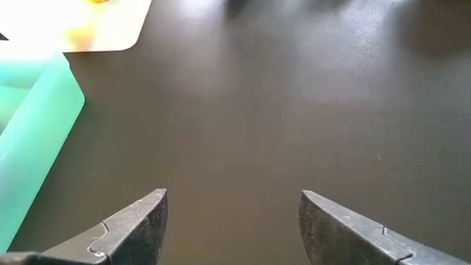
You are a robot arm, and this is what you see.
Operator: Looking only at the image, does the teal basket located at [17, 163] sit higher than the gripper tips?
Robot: Yes.
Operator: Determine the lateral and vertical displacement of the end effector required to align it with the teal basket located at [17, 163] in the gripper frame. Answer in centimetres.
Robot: You'd move 17.3 centimetres left and 2.9 centimetres down.
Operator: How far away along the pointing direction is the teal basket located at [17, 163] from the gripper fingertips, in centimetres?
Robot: Close to 12.2 centimetres.
